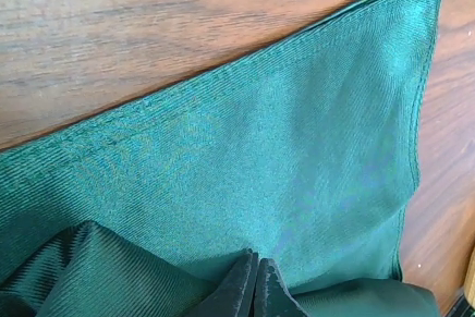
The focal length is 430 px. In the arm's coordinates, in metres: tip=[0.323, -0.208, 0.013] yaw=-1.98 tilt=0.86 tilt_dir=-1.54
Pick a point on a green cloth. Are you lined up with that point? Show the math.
Green cloth: at (280, 154)
Going straight down, the gripper lands at: (248, 259)
Offset right in the picture ≈ 0.014 m
Offset up in the picture ≈ 0.036 m
Picture right, in the arm's axes = (cos(yaw), sin(yaw)) = (cos(-1.98), sin(-1.98)) = (-0.398, -0.917)
Picture up, in the arm's axes = (-sin(yaw), cos(yaw)) = (0.917, -0.398)
Move = offset right × picture right + offset up × picture up = 0.014 × (-0.398, -0.917) + 0.036 × (0.917, -0.398) = (0.027, -0.027) m
Goal = tip + move = (0.323, -0.208) + (0.027, -0.027) = (0.350, -0.235) m
Length of the move = √(0.027² + (-0.027)²) = 0.038 m
Lined up (within 0.02 m)? 0.038 ≥ 0.02, so no
